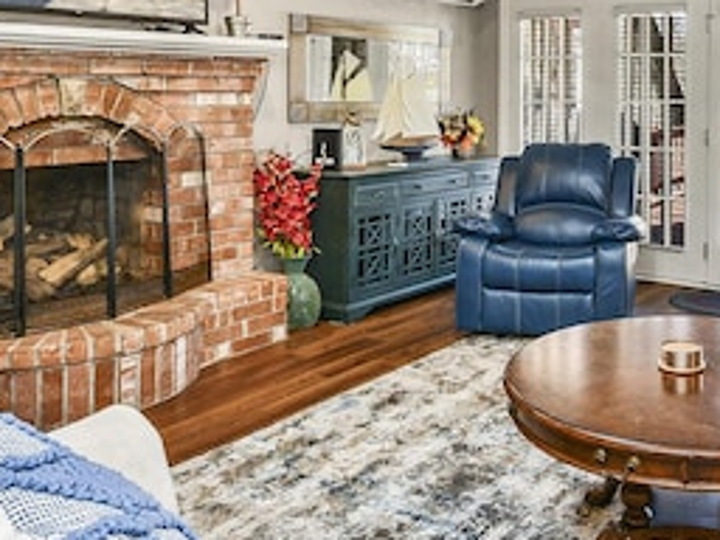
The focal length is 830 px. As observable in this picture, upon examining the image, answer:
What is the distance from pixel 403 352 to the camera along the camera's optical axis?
13.8 ft

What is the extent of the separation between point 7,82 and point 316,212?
1.70 metres

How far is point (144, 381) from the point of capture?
3749mm

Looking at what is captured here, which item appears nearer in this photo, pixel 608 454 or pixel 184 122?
pixel 608 454

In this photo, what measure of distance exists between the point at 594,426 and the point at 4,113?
9.24 ft

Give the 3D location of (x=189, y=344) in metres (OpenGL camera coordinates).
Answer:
(-0.69, -0.29, -3.95)

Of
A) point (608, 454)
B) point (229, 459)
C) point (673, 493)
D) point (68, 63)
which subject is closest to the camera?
point (608, 454)

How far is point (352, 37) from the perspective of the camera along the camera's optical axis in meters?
5.17

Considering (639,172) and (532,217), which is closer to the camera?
(532,217)

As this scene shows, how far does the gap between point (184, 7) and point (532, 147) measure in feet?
6.59

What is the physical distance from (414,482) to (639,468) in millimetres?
1034

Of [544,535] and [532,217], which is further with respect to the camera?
[532,217]

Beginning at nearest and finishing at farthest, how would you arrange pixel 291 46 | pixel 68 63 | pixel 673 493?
pixel 673 493
pixel 68 63
pixel 291 46

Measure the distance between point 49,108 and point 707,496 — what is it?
304 centimetres

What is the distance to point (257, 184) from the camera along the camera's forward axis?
468 centimetres

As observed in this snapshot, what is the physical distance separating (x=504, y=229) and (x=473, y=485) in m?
1.91

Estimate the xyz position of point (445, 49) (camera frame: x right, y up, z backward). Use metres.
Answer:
(0.62, 1.59, -5.89)

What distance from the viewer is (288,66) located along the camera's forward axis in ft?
16.1

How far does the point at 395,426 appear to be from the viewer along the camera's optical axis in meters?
3.28

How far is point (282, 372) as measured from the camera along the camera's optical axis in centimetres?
402

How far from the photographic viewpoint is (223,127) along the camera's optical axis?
14.6 feet

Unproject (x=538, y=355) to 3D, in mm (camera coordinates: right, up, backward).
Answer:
(552, -260, -2556)

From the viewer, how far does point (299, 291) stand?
4667 millimetres
